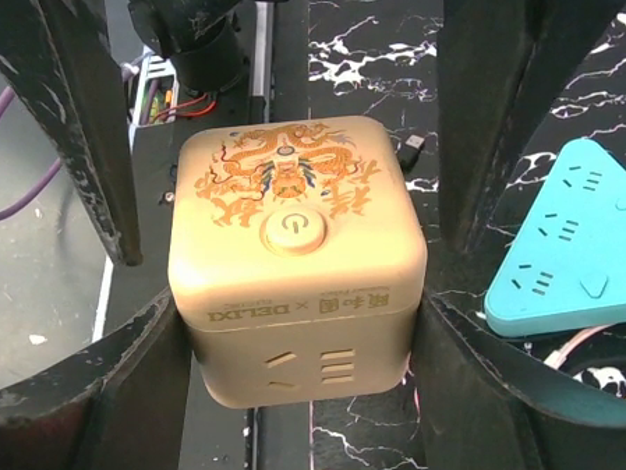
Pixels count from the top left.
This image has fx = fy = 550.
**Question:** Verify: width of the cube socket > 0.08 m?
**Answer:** no

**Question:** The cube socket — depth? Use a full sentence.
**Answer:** The range from the camera to the cube socket is 0.114 m.

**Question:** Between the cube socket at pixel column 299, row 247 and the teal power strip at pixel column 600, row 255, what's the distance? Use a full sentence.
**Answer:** The real-world distance between the cube socket and the teal power strip is approximately 0.291 m.

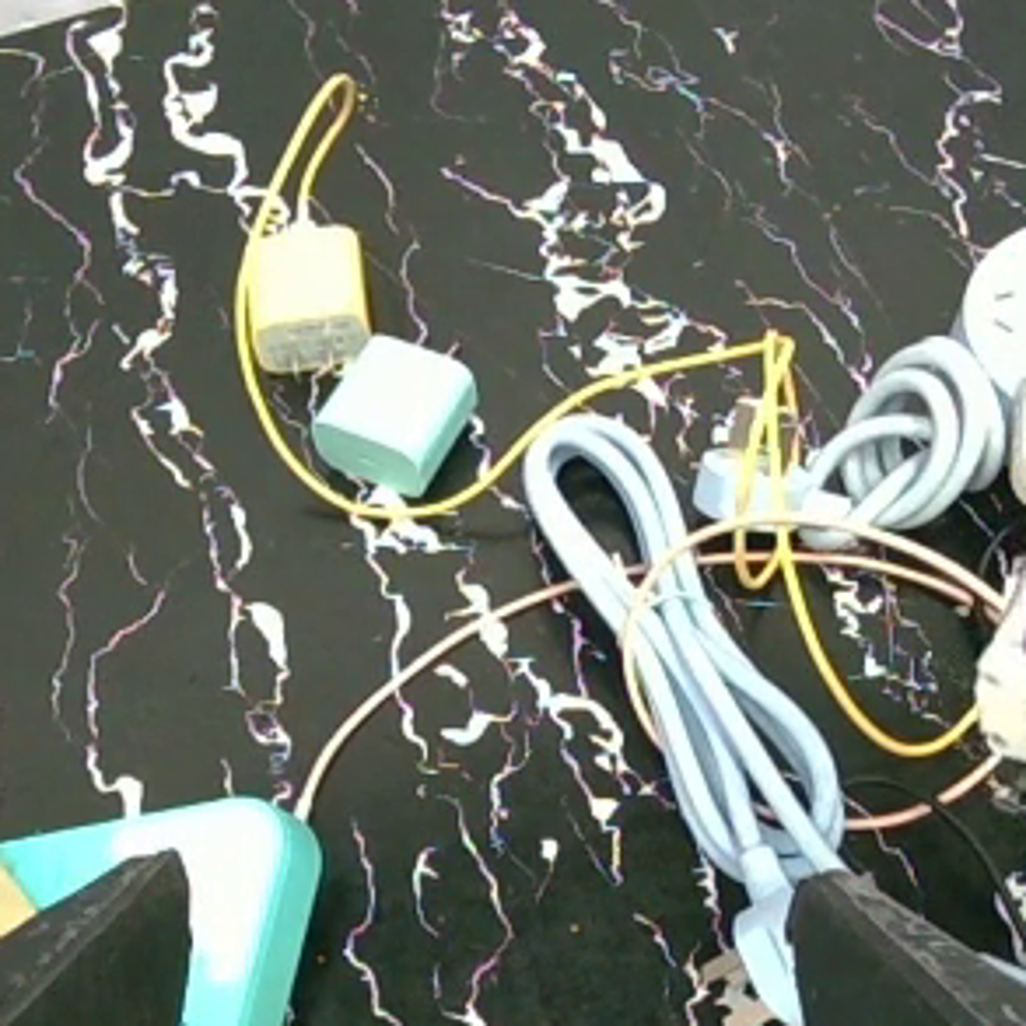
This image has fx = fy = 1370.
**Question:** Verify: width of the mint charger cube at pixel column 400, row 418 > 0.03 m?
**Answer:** yes

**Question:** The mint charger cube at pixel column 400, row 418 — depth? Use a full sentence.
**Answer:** The range from the camera to the mint charger cube at pixel column 400, row 418 is 0.457 m.

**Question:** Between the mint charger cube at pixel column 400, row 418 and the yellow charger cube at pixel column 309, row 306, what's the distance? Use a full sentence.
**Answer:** The real-world distance between the mint charger cube at pixel column 400, row 418 and the yellow charger cube at pixel column 309, row 306 is approximately 0.061 m.

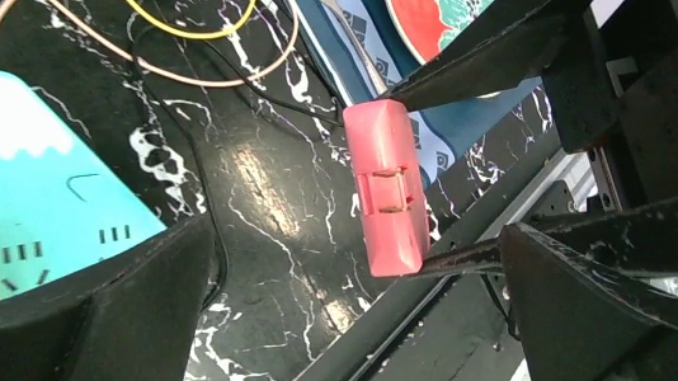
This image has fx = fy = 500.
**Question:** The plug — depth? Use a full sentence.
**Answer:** The range from the camera to the plug is 0.172 m.

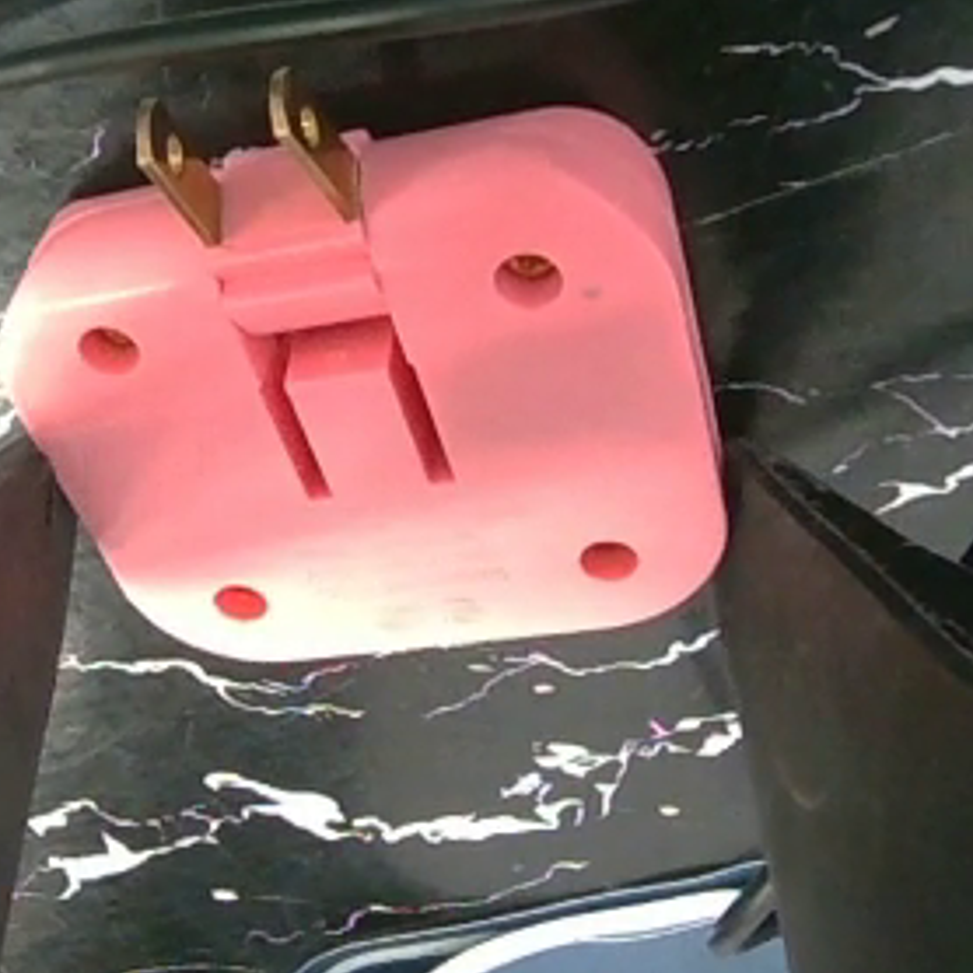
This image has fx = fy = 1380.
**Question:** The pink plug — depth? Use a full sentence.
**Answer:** The range from the camera to the pink plug is 0.126 m.

